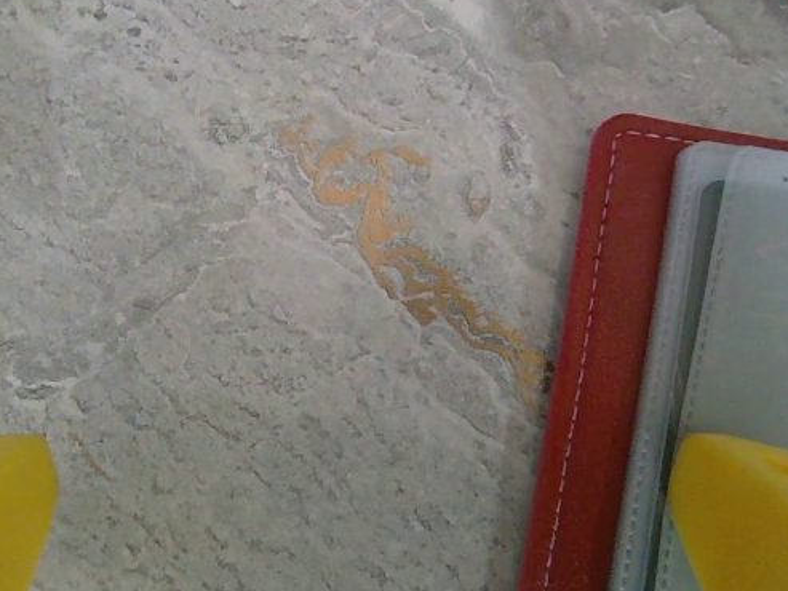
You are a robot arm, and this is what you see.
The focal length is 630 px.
**Question:** What is the fingertip distance to the red cover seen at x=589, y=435? In inches, please.
**Answer:** ~1.5 inches

